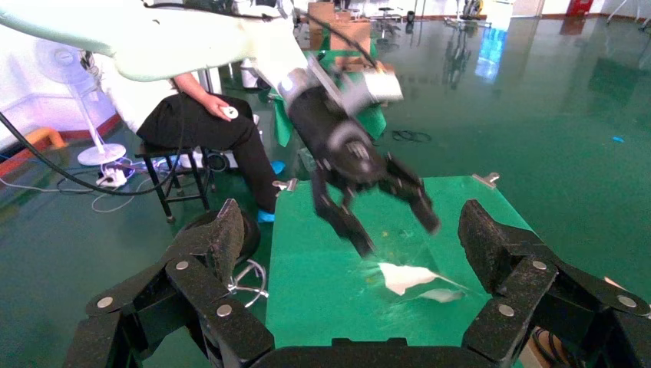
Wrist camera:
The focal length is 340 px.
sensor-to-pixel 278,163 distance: 2.5 m
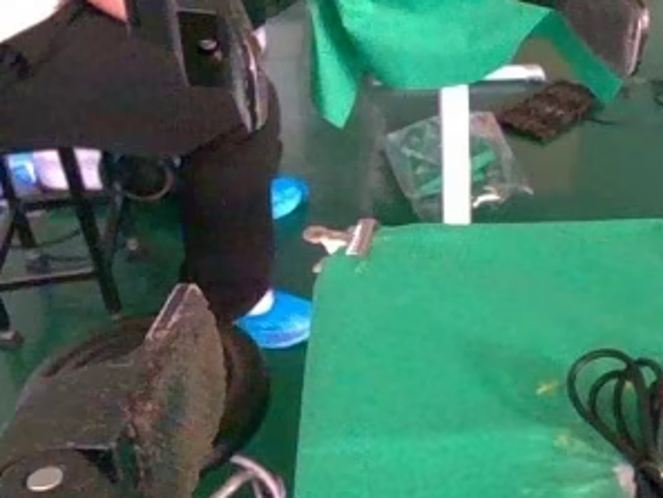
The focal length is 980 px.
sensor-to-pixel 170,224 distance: 2.4 m
